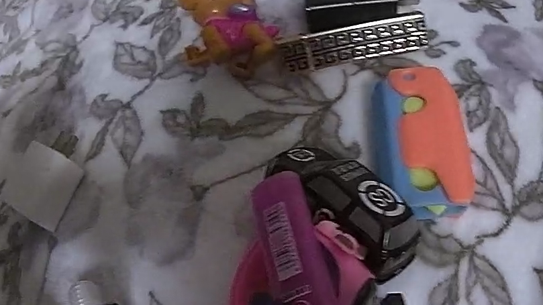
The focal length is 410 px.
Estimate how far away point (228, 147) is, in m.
0.210
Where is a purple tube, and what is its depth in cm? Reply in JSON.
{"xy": [306, 293], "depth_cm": 12.2}
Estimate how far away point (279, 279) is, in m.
0.127
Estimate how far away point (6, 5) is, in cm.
33.4
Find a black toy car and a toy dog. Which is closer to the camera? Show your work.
Black toy car: pixel (360, 210), depth ≈ 15.2 cm
Toy dog: pixel (225, 19), depth ≈ 21.7 cm
Depths: 15.2 < 21.7
Closer: black toy car
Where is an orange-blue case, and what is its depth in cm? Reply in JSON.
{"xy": [423, 143], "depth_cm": 17.3}
